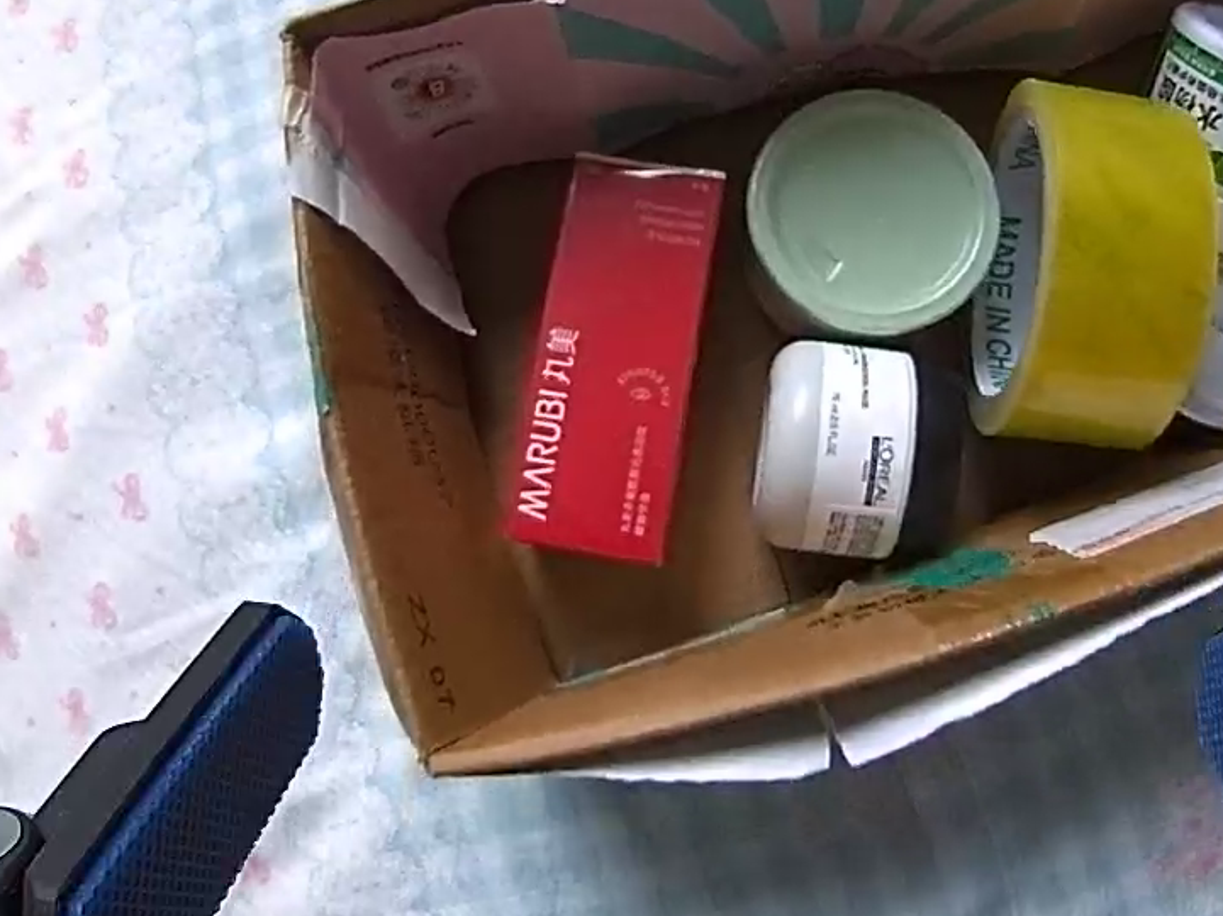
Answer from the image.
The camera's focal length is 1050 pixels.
**Which direction, right or left, would a robot push the yellow tape roll to get it to the pale green lid? Return JSON.**
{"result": "left"}

**hey, in this photo is the pale green lid on the left or right side of the red MARUBI carton at pixel <616, 362>? Return JSON.**
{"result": "right"}

**Can you tell me if the yellow tape roll is right or left of the cardboard box at pixel <596, 718> in this shot? Return JSON.**
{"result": "right"}

**I need to know whether the red MARUBI carton at pixel <616, 362> is narrow enough for fingers that open to 9 cm. Is it? Return JSON.**
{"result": true}

**Does the cardboard box at pixel <596, 718> need to move down or up in the image so that it reaches the yellow tape roll? Return JSON.**
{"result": "up"}

